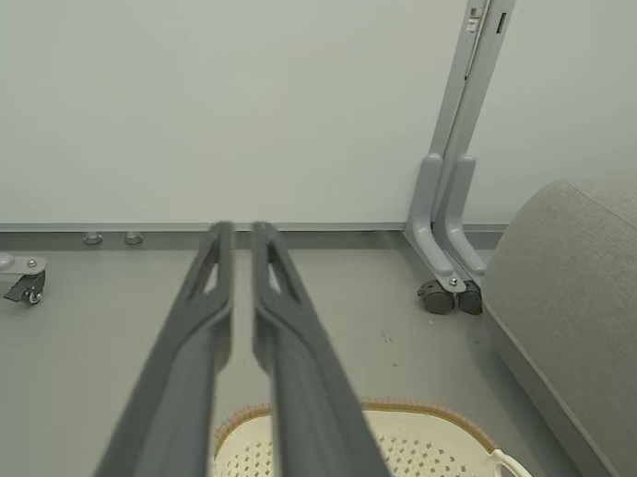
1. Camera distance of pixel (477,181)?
About 38.2 in.
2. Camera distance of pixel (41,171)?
About 28.9 in.
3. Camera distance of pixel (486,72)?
About 33.2 in.
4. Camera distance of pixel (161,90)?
About 28.1 in.
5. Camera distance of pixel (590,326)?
About 22.1 in.
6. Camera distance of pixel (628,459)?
About 20.3 in.
